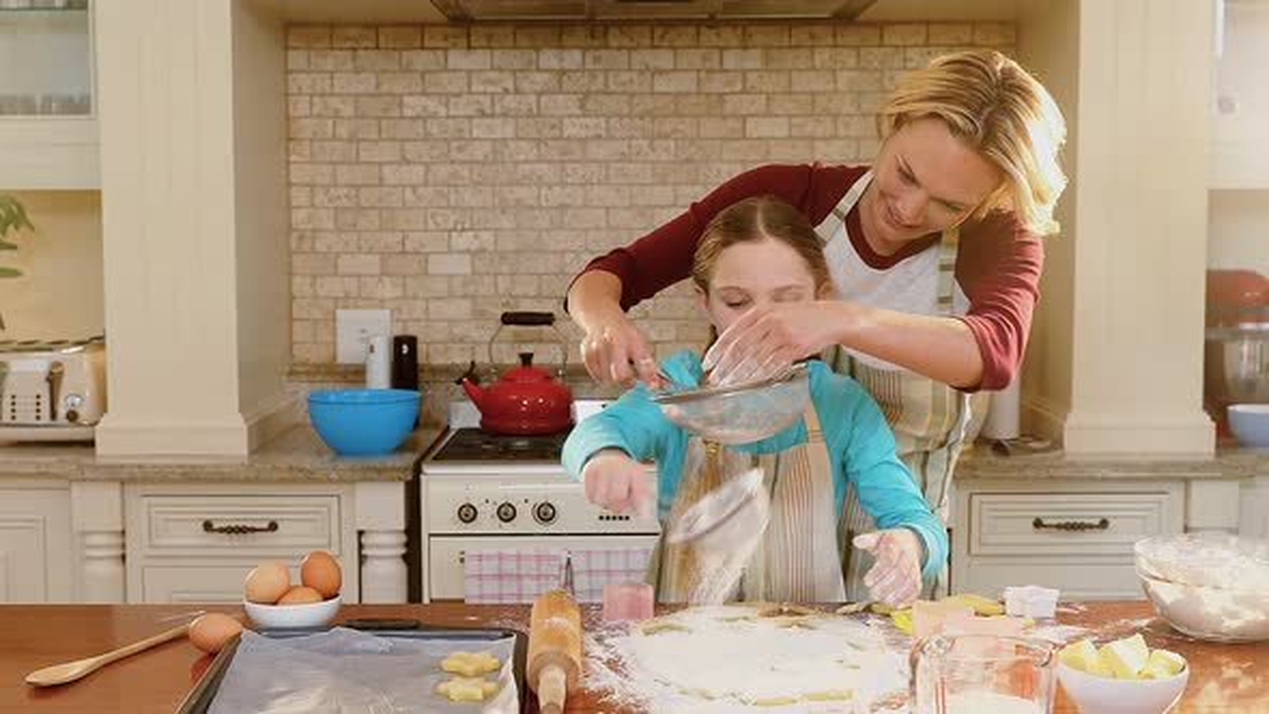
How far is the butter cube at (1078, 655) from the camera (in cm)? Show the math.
Edges: (1058, 655), (1098, 655)
Physical size: about 4.4 cm
Size in pixels = 1098 - 1058 = 40 px
Focal length: about 1360 px
Distance from the camera = focal length * physical size / size in pixels = 1360 * 4.4 / 40 = 149.6 cm
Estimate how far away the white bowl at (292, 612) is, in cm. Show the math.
Edges: (244, 613), (339, 610)
Physical size: about 12.3 cm
Size in pixels = sqrt((339 - 244)^2 + (613 - 610)^2) = 95 px
Distance from the camera = focal length * physical size / size in pixels = 1360 * 12.3 / 95 = 176.1 cm
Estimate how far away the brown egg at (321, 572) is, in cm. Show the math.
Edges: (324, 550), (324, 600)
Physical size: about 6.8 cm
Size in pixels = 600 - 550 = 50 px
Distance from the camera = focal length * physical size / size in pixels = 1360 * 6.8 / 50 = 185.0 cm
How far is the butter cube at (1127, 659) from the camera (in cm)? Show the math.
Edges: (1098, 655), (1150, 655)
Physical size: about 5.5 cm
Size in pixels = 1150 - 1098 = 52 px
Distance from the camera = focal length * physical size / size in pixels = 1360 * 5.5 / 52 = 143.8 cm
